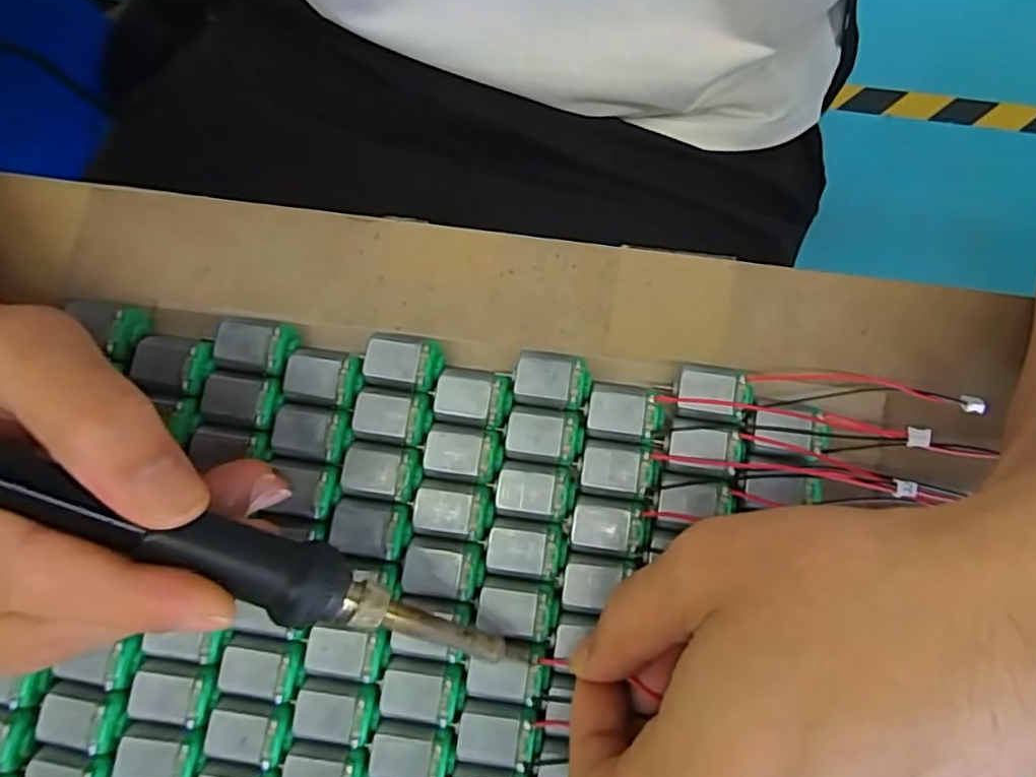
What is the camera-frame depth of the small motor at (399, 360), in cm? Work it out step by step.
Edge pixels: (362, 362), (445, 362)
Physical span across the view: about 3.0 cm
Span in pixels = 445 - 362 = 83 px
Focal length: about 660 px
Distance = focal length * physical span / span in pixels = 660 * 3.0 / 83 = 23.9 cm
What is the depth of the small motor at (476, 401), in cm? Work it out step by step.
Edge pixels: (433, 398), (510, 398)
Physical span across the view: about 2.8 cm
Span in pixels = 510 - 433 = 77 px
Distance = focal length * physical span / span in pixels = 660 * 2.8 / 77 = 24.0 cm
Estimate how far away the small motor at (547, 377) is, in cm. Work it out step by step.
Edge pixels: (513, 381), (591, 381)
Physical span across the view: about 2.8 cm
Span in pixels = 591 - 513 = 78 px
Distance = focal length * physical span / span in pixels = 660 * 2.8 / 78 = 23.7 cm
